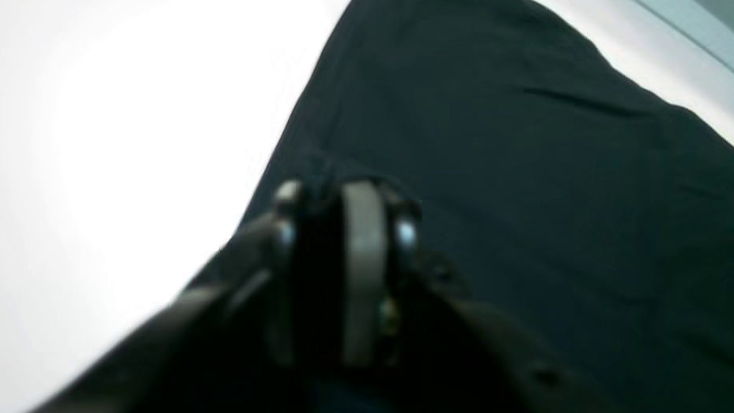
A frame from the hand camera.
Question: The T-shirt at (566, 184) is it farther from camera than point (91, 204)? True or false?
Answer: true

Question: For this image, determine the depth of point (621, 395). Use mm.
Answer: Depth: 245 mm.

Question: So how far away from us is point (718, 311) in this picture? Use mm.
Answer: Depth: 305 mm.

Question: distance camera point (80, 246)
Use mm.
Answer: Roughly 176 mm.

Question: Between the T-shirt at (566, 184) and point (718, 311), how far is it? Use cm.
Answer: ~13.5 cm

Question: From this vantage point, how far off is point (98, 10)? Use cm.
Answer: 22.7 cm or so.

